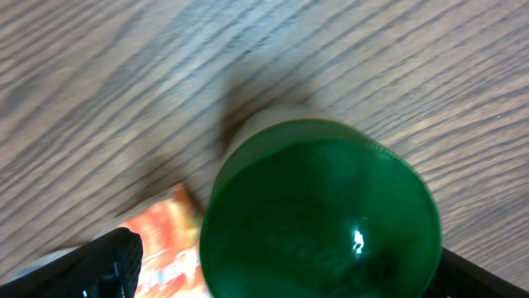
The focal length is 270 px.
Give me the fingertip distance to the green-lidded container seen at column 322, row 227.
39 millimeters
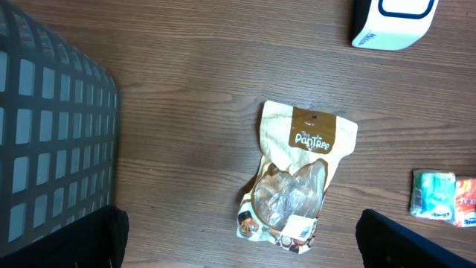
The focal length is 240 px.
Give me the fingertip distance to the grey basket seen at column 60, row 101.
221 millimeters
